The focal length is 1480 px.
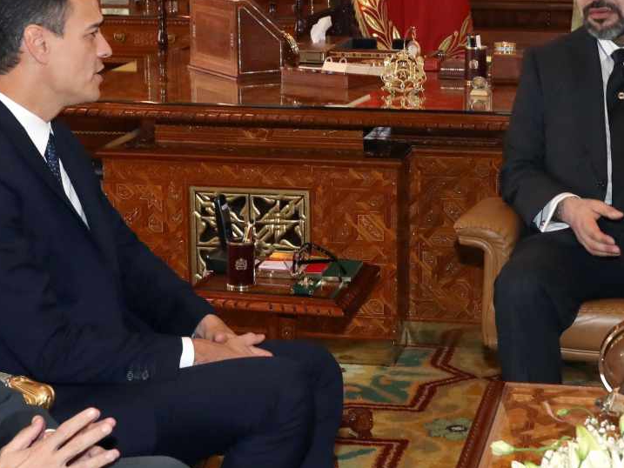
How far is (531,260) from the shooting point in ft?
12.9

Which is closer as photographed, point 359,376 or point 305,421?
point 305,421

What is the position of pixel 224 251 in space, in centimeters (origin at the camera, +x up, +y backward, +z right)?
(-5, -383, -23)

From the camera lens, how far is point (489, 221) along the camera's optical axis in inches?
161

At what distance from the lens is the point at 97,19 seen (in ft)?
10.2

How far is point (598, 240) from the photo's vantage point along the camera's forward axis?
3.93 meters

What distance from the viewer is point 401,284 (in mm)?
4783

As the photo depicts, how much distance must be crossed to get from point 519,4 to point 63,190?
4576 mm

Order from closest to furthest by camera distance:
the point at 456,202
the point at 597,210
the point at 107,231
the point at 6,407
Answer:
1. the point at 6,407
2. the point at 107,231
3. the point at 597,210
4. the point at 456,202

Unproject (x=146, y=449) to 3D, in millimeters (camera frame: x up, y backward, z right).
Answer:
(-422, -2888, -324)

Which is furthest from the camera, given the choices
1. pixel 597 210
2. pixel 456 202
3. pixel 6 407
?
pixel 456 202

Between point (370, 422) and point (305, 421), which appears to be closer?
point (305, 421)

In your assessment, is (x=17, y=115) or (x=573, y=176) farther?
(x=573, y=176)

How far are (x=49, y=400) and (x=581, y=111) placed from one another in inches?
78.2

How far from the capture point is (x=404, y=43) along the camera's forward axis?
5.27 metres

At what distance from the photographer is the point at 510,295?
12.7 feet

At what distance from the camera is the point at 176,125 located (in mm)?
4775

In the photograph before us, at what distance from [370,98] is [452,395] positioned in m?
0.97

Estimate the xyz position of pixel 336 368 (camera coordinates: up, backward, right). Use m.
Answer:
(-0.29, -3.17, 0.05)

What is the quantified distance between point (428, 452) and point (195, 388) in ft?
4.28

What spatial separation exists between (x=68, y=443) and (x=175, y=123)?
2458 mm

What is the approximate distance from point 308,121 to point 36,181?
1750 millimetres

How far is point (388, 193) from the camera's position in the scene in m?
4.63
